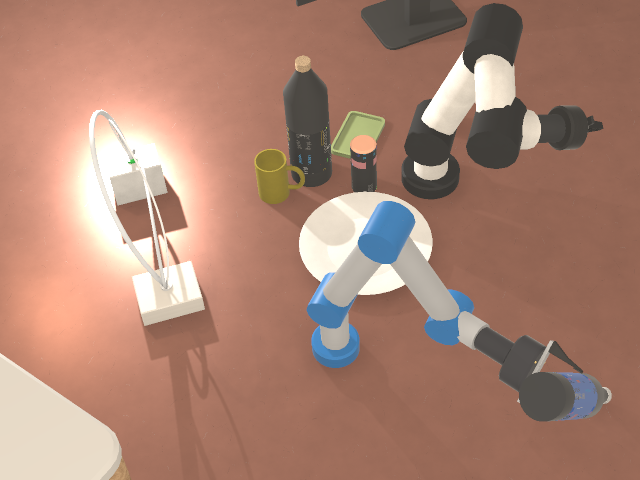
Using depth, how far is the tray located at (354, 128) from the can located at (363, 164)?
0.2 m.

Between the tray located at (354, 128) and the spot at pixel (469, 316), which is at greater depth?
The tray located at (354, 128).

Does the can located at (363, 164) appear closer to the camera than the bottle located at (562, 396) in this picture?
No.

